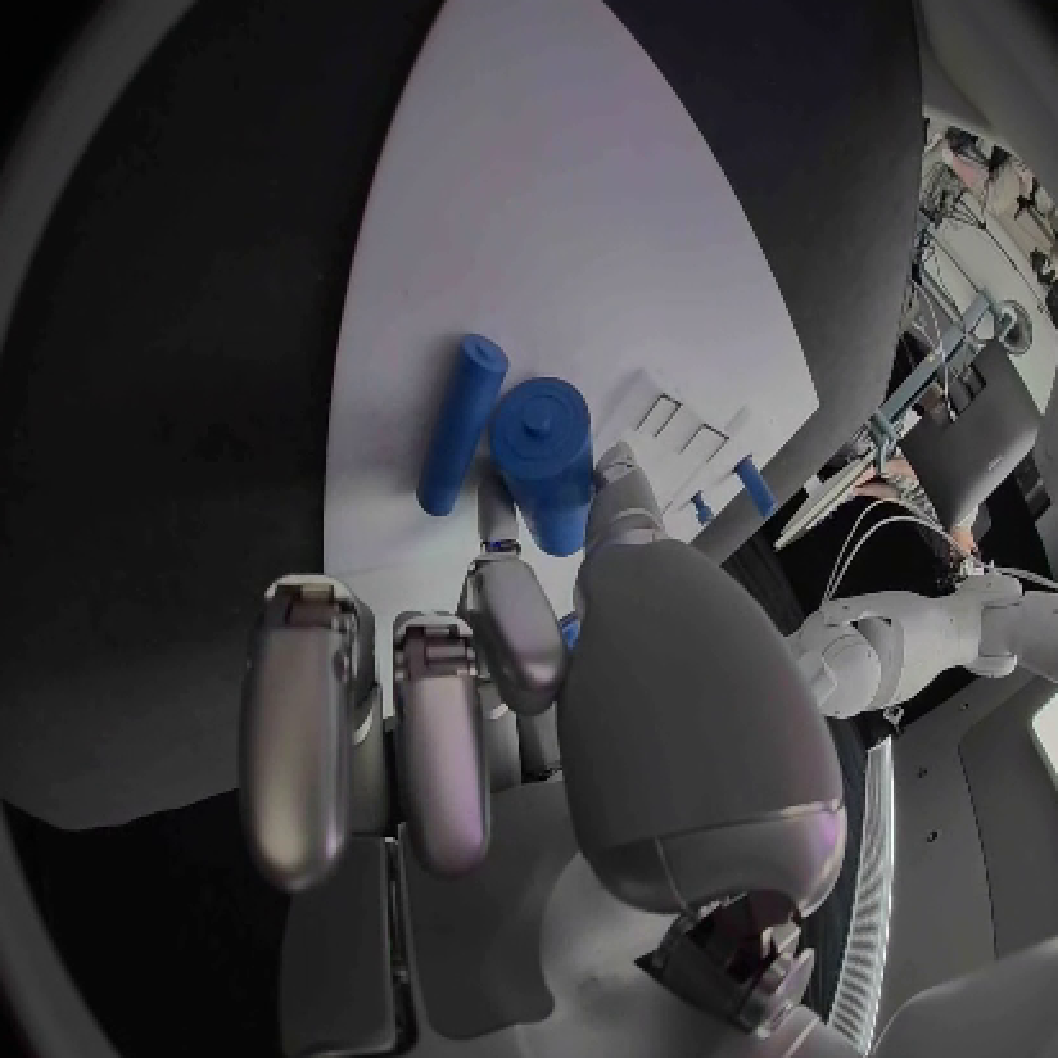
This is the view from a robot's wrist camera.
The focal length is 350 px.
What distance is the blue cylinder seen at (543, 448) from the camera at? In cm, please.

10.2 centimetres

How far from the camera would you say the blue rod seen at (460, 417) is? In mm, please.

87 millimetres

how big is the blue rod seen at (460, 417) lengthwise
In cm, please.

4.7 centimetres

